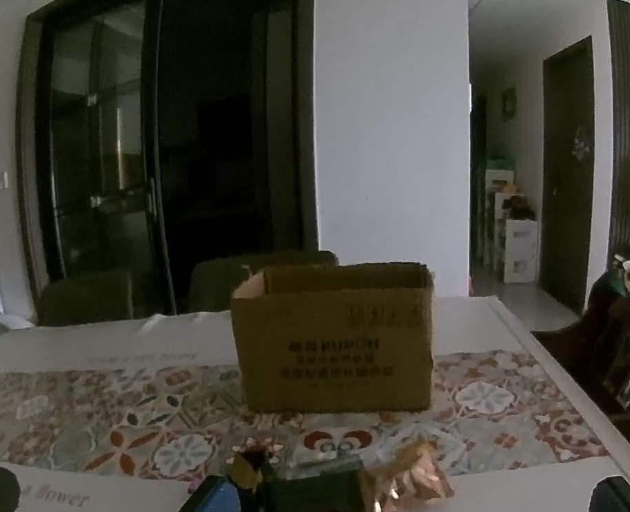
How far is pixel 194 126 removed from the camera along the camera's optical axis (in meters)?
1.82

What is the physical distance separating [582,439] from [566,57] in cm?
334.0

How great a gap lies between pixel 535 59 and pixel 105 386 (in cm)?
400.3

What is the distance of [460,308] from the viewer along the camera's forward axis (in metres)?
0.82

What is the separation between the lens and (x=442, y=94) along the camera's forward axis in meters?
1.53

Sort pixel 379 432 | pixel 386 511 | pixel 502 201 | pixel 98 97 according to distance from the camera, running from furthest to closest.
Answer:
pixel 502 201 > pixel 98 97 > pixel 379 432 > pixel 386 511

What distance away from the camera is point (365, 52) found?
1533 millimetres

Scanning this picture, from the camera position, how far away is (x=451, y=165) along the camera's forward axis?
5.187 feet

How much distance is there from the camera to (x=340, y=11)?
1.51 metres

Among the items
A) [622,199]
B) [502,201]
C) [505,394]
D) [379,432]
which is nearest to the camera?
[379,432]

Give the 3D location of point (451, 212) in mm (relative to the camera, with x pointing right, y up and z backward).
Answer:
(521, 180, -1613)

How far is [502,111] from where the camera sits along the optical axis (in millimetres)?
4165

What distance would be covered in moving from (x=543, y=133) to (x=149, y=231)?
3176 millimetres

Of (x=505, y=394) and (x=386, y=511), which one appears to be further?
(x=505, y=394)

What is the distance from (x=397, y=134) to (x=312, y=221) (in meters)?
0.46

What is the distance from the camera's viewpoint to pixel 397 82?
1.54 metres

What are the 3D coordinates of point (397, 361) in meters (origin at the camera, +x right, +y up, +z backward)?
(0.091, -0.117, -0.458)

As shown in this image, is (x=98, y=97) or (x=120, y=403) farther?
(x=98, y=97)

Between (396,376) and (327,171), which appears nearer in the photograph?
(396,376)

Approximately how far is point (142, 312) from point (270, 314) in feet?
5.63

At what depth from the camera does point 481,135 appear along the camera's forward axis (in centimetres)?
463.9

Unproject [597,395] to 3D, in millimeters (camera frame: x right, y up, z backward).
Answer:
(499, -234, -608)

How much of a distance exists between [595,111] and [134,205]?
276.6cm
